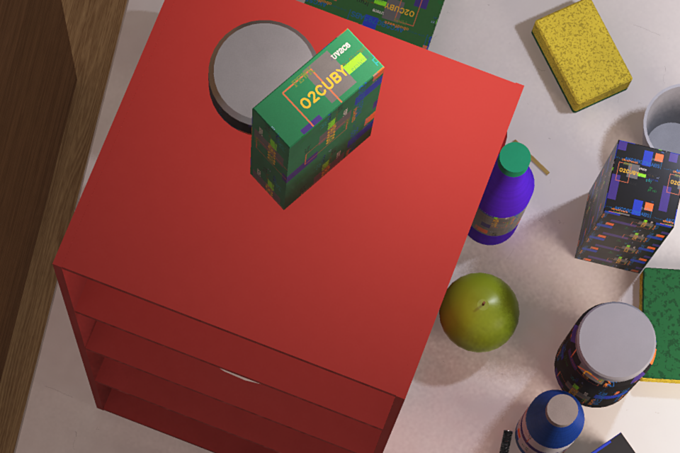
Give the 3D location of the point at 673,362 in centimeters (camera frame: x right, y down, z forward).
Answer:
(33.9, 13.8, 244.8)

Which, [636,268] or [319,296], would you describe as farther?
[636,268]

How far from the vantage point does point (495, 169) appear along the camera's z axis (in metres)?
2.314

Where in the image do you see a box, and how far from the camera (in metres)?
[630, 207], 2.307 metres

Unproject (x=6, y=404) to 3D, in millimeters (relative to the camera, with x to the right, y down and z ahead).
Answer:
(-467, 250, 3376)

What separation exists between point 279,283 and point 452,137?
0.580ft

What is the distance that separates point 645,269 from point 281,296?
2.442 feet

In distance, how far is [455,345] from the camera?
246.9cm

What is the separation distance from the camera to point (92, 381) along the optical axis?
2.286 m

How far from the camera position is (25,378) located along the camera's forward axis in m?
3.386

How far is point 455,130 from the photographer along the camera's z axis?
1856 millimetres

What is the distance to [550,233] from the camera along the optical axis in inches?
98.52

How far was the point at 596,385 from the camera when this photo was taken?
7.700ft

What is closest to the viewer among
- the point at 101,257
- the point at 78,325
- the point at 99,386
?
the point at 101,257

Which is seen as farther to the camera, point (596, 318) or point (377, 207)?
point (596, 318)

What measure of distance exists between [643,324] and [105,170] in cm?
69.9

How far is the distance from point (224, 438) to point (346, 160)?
0.650 m

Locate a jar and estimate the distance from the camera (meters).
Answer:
(605, 354), 2.323 meters

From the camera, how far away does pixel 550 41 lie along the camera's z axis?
8.255 feet
